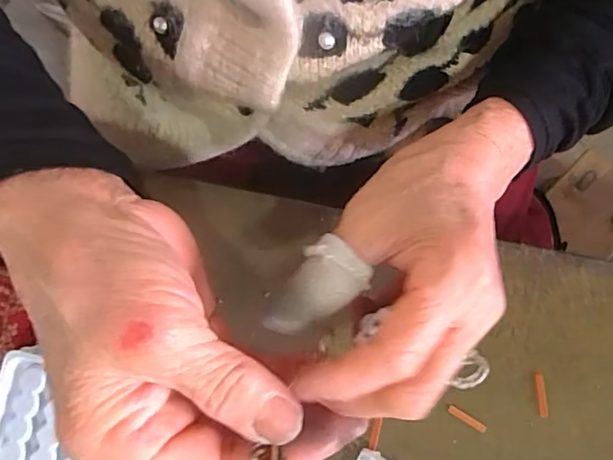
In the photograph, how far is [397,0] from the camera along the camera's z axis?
9.06 inches

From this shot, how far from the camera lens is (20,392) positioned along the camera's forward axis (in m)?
0.296

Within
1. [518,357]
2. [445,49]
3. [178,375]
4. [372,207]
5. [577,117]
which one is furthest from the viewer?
[445,49]

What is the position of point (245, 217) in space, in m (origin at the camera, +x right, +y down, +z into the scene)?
(-0.032, -0.007, 0.320)

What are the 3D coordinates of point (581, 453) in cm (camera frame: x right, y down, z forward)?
(14.2, 11.6, 25.4)

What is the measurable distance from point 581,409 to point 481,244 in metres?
0.133

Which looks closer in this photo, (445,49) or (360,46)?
(360,46)

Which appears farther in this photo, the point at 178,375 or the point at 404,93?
the point at 404,93

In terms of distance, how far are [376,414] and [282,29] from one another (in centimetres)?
16.1

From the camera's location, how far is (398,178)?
216 mm

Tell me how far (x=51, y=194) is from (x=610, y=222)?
711 millimetres

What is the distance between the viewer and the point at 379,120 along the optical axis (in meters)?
0.336

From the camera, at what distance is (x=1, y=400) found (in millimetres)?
296

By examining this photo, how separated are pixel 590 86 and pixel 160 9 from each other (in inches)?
8.14

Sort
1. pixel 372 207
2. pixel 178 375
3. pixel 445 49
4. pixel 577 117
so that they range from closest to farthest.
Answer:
pixel 178 375 < pixel 372 207 < pixel 577 117 < pixel 445 49

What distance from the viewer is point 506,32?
1.009 ft

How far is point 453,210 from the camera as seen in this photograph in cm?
19.7

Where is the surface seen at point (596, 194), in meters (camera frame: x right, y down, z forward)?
(0.420, -0.052, 0.700)

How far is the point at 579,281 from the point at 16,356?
290mm

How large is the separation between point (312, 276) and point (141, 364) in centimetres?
6.3

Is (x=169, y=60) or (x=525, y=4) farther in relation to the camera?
(x=525, y=4)

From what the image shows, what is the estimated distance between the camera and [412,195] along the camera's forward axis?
20.4 centimetres

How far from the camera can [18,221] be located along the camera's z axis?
0.647 feet
